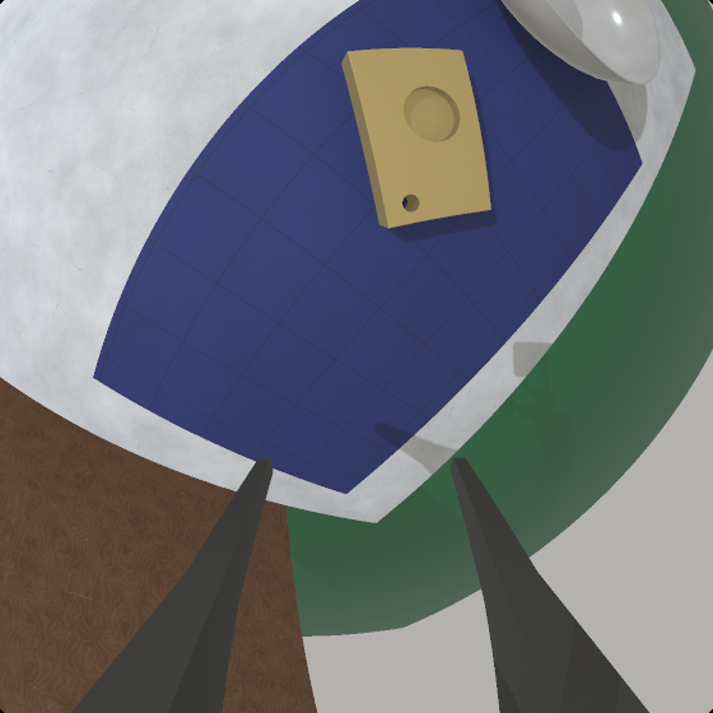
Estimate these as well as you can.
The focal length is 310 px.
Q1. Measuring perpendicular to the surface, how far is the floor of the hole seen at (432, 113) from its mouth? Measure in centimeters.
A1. 0.6

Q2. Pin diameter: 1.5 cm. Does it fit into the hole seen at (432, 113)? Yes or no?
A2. yes

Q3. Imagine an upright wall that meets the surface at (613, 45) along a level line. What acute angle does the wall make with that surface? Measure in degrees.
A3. 43

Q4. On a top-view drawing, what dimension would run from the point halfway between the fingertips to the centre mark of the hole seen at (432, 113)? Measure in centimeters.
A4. 15.7

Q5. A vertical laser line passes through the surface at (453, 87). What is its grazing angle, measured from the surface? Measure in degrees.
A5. 89

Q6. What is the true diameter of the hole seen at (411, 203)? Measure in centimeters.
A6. 0.9

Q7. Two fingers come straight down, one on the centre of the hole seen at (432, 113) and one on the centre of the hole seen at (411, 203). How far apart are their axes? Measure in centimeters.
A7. 5.0

